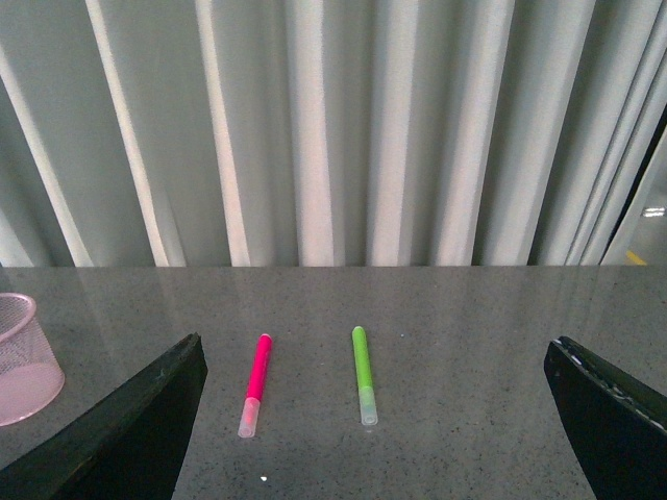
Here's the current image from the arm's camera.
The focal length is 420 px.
Q1. In the image, to point at the pink pen at pixel (257, 375), up or down for the end effector?
A1. down

Q2. In the image, to point at the lime-green marker at pixel (365, 380), up or down for the end effector?
A2. down

Q3. How much approach distance remains between the fingertips and the lime-green marker at pixel (365, 380)?
A3. 9.3 inches

Q4. Could you work out how far sideways the hand has to go to line up with the pink pen at pixel (257, 375)?
A4. 3.6 inches left

Q5. Checking: how far is the pink pen at pixel (257, 375) from my camera right now?
A5. 17.6 inches

